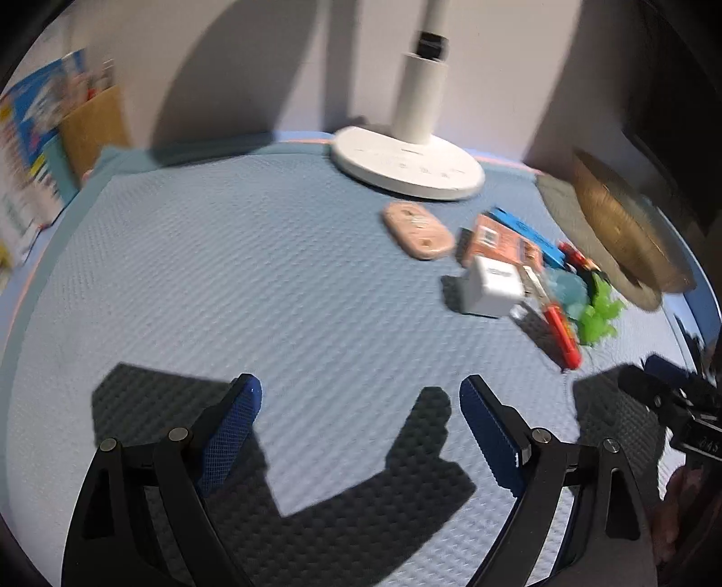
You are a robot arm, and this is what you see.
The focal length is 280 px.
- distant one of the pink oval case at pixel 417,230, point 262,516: The pink oval case at pixel 417,230.
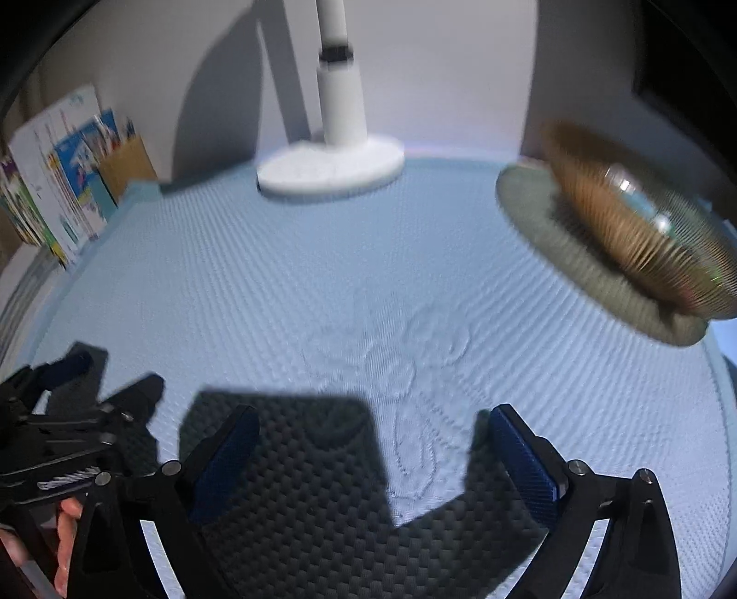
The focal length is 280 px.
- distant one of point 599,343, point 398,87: Point 398,87.
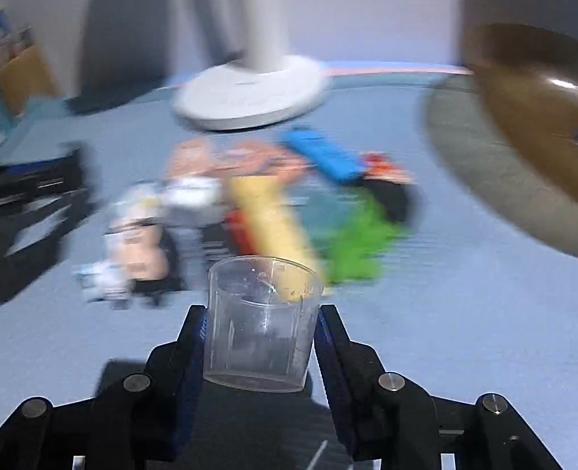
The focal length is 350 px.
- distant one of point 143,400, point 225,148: Point 225,148.
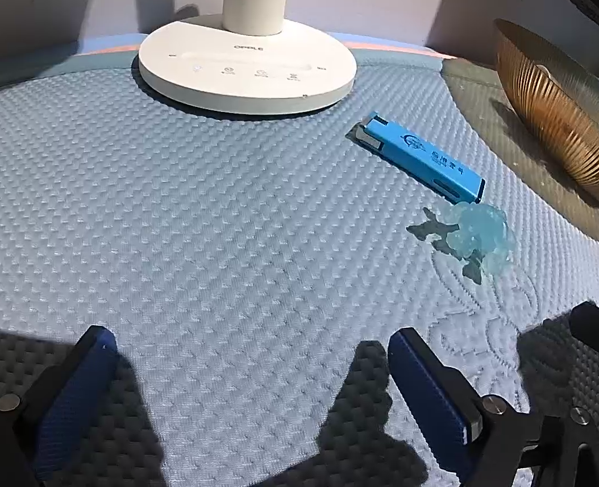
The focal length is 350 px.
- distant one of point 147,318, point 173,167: Point 173,167.
